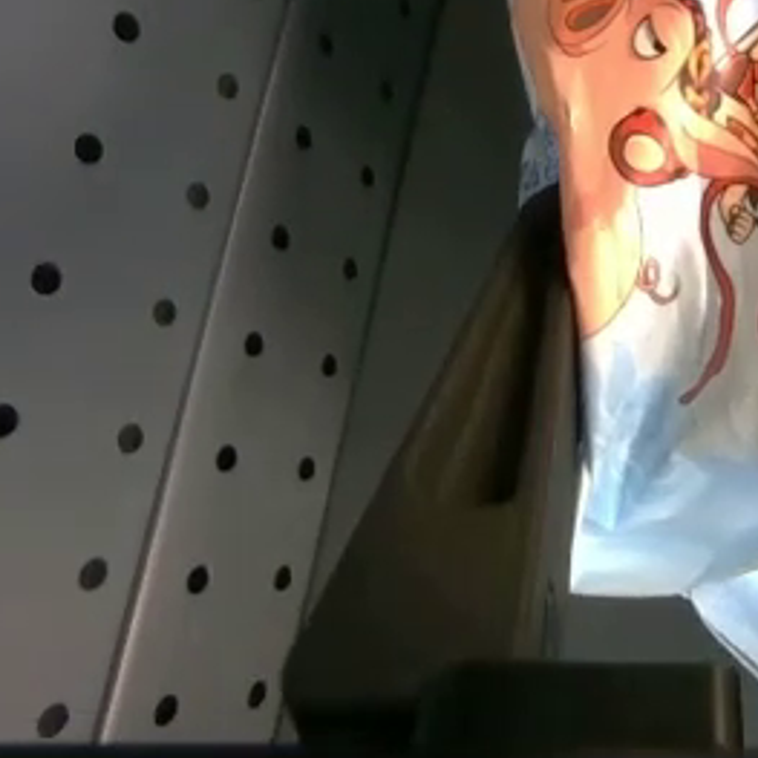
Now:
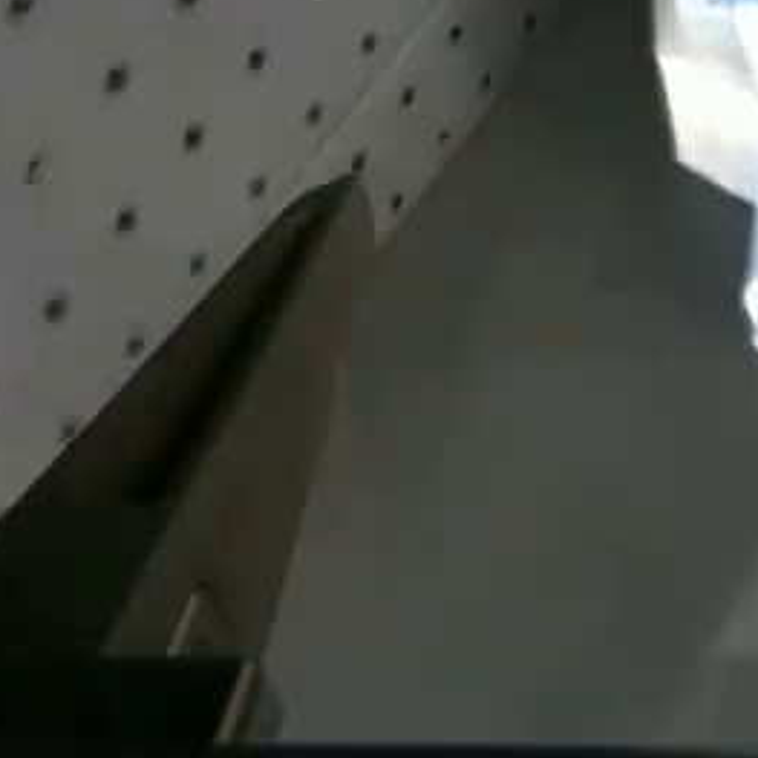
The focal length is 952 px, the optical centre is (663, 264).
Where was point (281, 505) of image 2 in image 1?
on the gripper
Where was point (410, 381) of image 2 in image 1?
out of view
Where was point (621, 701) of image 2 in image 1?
out of view
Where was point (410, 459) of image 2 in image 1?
out of view
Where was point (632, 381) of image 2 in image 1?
out of view
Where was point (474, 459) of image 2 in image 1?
out of view
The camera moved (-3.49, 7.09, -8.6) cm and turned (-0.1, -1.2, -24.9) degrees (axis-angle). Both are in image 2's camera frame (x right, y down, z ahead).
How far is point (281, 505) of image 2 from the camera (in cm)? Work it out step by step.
In image 1: it moves with the camera, so can't triangulate
Depth ≈ 9.5 cm
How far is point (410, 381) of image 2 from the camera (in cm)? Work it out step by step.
In image 1: out of view, so can't triangulate
Depth ≈ 28.2 cm
